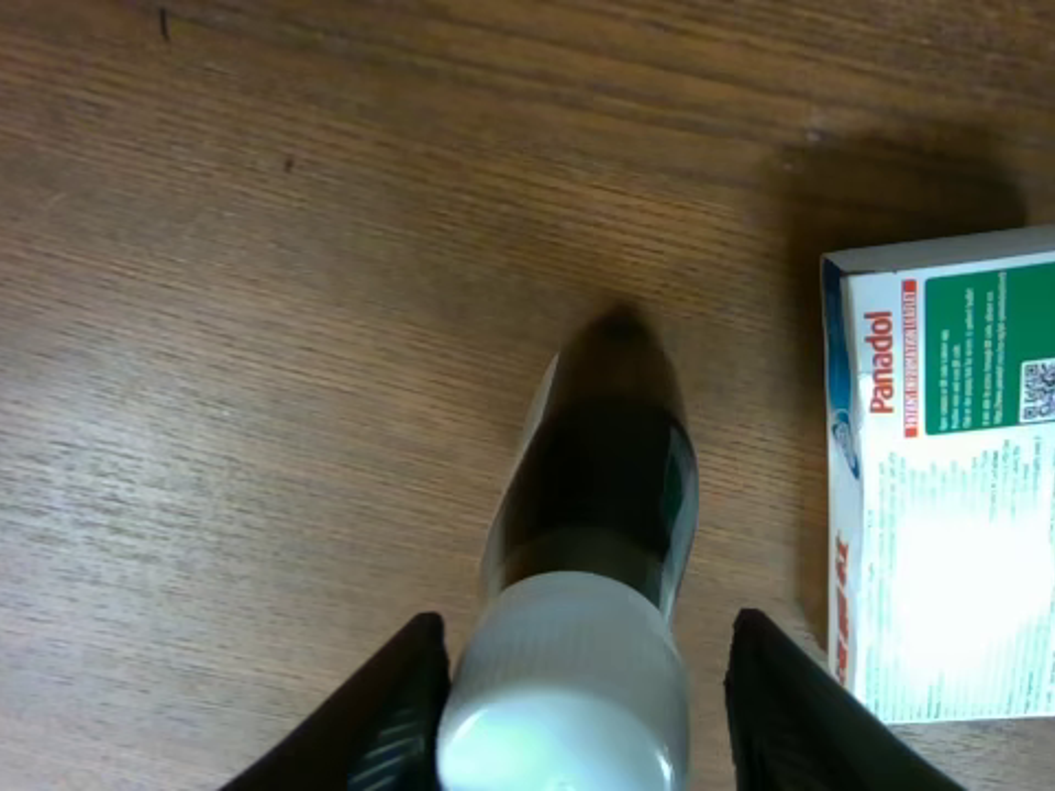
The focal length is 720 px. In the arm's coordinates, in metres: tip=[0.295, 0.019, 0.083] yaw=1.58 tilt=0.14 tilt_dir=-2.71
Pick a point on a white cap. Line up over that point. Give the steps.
White cap: pixel (565, 704)
Going straight down, the gripper lands at: (590, 649)
Gap right in the image ≈ -0.002 m
Gap up in the image ≈ 0.006 m, after correcting for the viewing angle (in raw pixels, the point is below the landing spot)
Image right, in the arm's axes = (cos(yaw), sin(yaw)) = (cos(1.58), sin(1.58)) = (-0.009, 1.000)
Image up, in the arm's axes = (-sin(yaw), cos(yaw)) = (-1.000, -0.009)
Move = gap right × image right + gap up × image up = -0.002 × (-0.009, 1.000) + 0.006 × (-1.000, -0.009) = (-0.006, -0.002) m
Target = tip + move = (0.295, 0.019) + (-0.006, -0.002) = (0.289, 0.017) m
Length of the move = √((-0.006)² + (-0.002)²) = 0.006 m
Already lined up (within 0.02 m)? 0.006 < 0.02, so yes
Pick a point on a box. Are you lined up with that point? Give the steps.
Box: pixel (961, 317)
Going straight down, the gripper lands at: (590, 649)
Gap right in the image ≈ 0.070 m
Gap up in the image ≈ 0.032 m
Image right, in the arm's axes = (cos(yaw), sin(yaw)) = (cos(1.58), sin(1.58)) = (-0.009, 1.000)
Image up, in the arm's axes = (-sin(yaw), cos(yaw)) = (-1.000, -0.009)
Move = gap right × image right + gap up × image up = 0.070 × (-0.009, 1.000) + 0.032 × (-1.000, -0.009) = (-0.033, 0.070) m
Target = tip + move = (0.295, 0.019) + (-0.033, 0.070) = (0.262, 0.089) m
Length of the move = √((-0.033)² + 0.070²) = 0.077 m
Lined up (within 0.02 m)? 0.077 ≥ 0.02, so no
